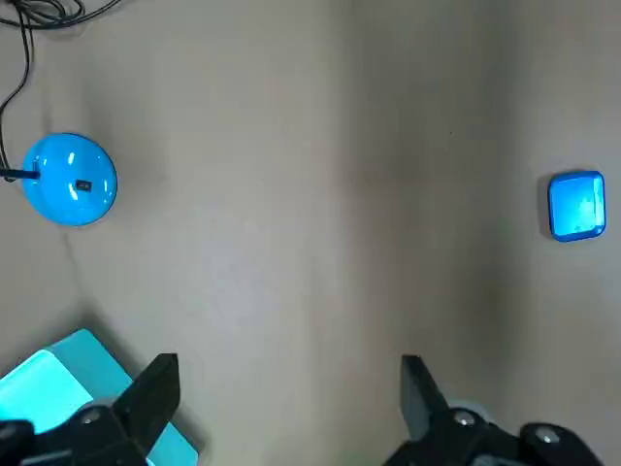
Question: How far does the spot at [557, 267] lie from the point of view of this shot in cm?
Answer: Approx. 62.8 cm

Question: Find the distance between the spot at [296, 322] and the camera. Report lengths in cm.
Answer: Approx. 63.1 cm

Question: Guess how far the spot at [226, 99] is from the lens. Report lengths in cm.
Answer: Approx. 57.1 cm

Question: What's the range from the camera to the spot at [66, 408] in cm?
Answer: Approx. 63.3 cm

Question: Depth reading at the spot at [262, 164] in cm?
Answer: Approx. 58.8 cm

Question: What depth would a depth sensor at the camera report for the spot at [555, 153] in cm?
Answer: Approx. 59.8 cm

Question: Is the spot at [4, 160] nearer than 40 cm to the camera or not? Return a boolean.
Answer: False

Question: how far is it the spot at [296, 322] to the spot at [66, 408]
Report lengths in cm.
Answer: Approx. 41.7 cm

